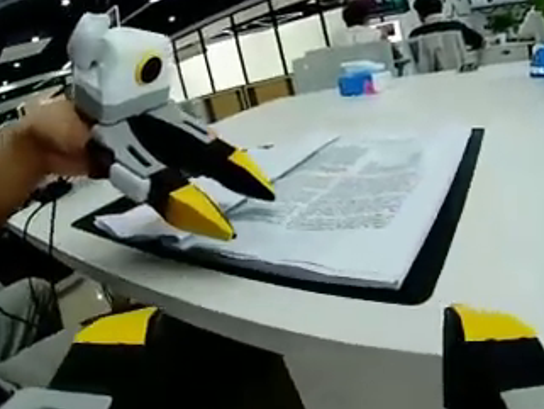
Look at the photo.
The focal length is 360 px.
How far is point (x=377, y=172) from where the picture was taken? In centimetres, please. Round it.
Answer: Maybe 32 cm.
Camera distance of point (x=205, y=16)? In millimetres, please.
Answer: Depth: 5449 mm.
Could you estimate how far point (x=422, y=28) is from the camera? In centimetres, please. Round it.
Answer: I'd say 208 cm.
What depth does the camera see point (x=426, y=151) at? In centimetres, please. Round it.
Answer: Somewhere near 34 cm.
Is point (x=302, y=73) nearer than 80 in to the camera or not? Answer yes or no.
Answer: yes
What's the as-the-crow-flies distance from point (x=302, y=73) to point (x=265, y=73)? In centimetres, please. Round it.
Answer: Close to 444 cm.
